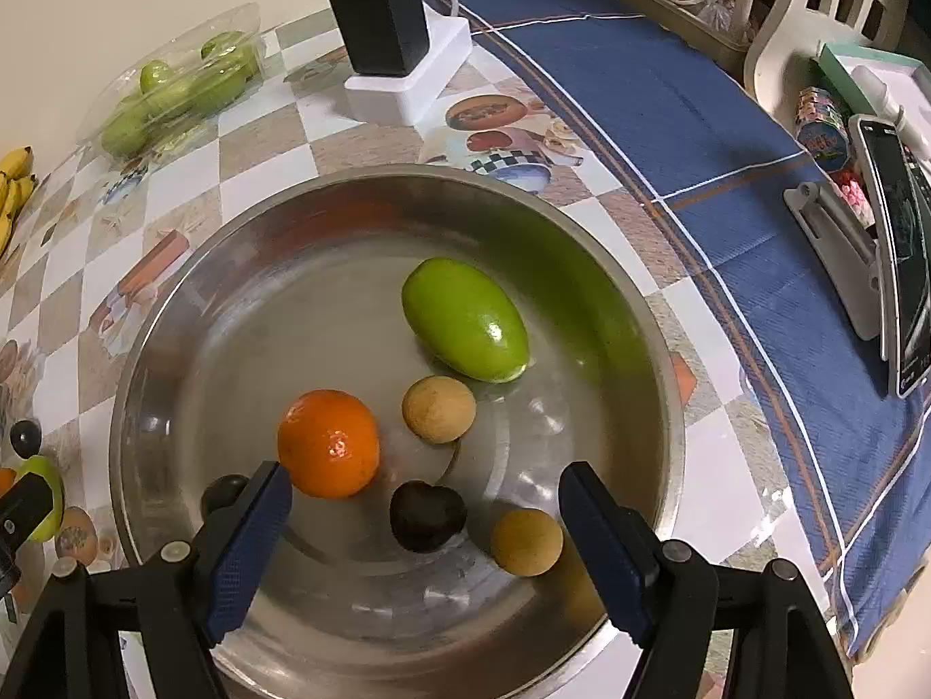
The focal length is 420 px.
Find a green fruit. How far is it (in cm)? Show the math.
Position in the image: (463, 317)
Edge pixels: (417, 268), (519, 375)
Span in the image = √((519 - 417)² + (375 - 268)²) = 148 px
Actual span ≈ 5.5 cm
Depth = focal length · actual span / span in the image = 420 · 5.5 / 148 = 15.6 cm
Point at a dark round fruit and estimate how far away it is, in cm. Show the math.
Position in the image: (425, 514)
Edge pixels: (390, 516), (466, 516)
Span in the image = 466 - 390 = 76 px
Actual span ≈ 2.6 cm
Depth = focal length · actual span / span in the image = 420 · 2.6 / 76 = 14.4 cm
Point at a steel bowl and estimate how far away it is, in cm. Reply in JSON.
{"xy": [361, 637], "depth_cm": 13.8}
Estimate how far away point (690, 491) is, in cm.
13.8
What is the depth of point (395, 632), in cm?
13.8
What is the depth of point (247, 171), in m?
0.238
